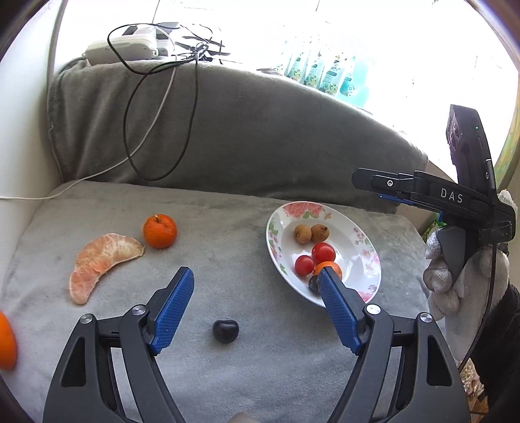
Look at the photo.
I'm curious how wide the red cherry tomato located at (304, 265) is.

2.4 centimetres.

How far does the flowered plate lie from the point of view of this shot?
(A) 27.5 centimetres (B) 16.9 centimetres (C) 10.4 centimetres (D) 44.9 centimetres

A

